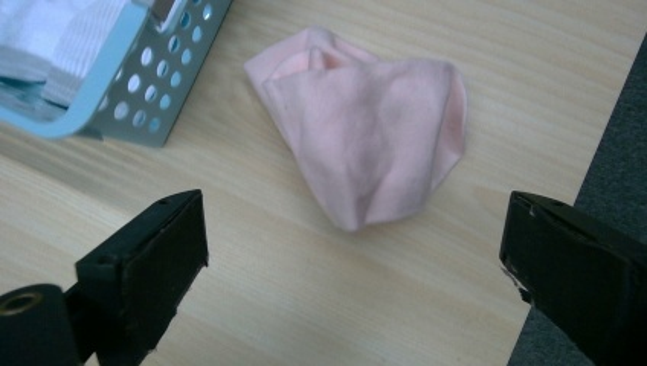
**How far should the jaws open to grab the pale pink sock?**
0.108 meters

